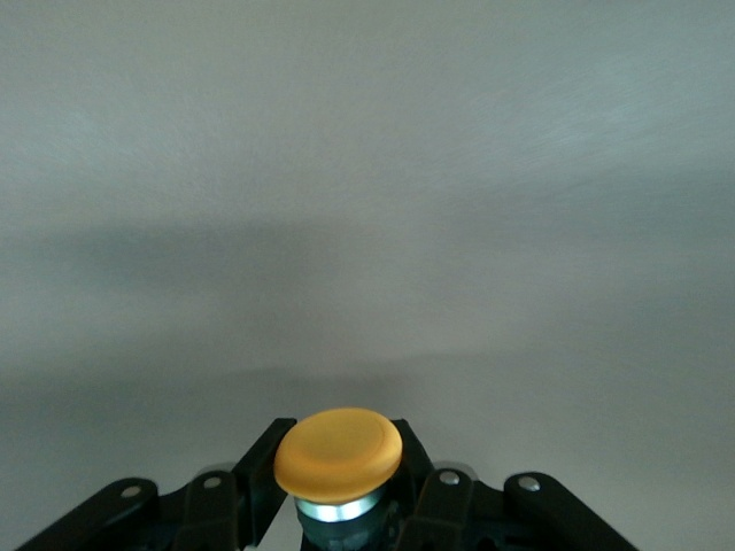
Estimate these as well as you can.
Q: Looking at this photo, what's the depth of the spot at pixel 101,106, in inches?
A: 7.7 inches
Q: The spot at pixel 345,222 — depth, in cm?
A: 20.3 centimetres
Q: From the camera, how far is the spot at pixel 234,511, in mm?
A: 99 millimetres
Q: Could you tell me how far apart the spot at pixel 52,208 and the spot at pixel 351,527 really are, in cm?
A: 19.7 centimetres
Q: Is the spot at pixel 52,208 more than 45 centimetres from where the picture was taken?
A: nope
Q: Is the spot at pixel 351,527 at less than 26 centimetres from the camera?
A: yep
